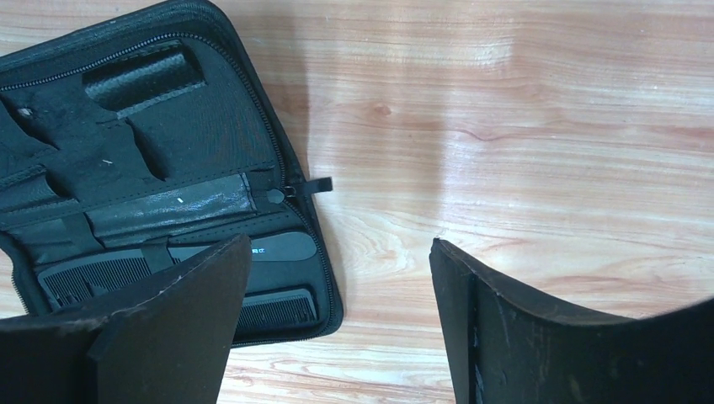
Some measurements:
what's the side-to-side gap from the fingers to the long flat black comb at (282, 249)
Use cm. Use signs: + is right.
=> -3.8
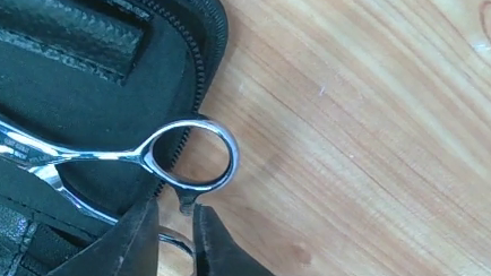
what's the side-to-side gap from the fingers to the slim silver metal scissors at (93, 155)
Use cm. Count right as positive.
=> -2.5
